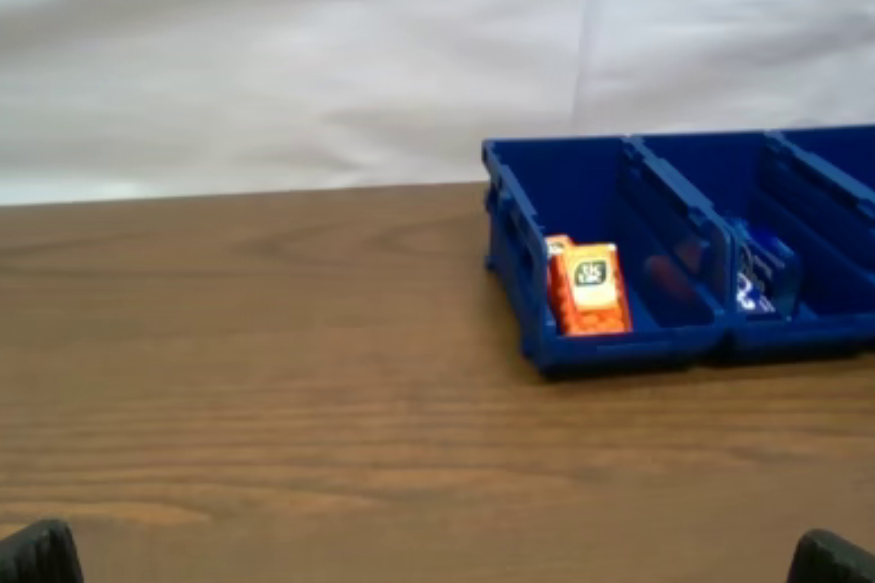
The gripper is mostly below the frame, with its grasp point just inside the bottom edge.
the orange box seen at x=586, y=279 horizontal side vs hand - right
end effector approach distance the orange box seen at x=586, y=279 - 11.8 in
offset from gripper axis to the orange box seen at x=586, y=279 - right: 2.9 in; down: 3.7 in
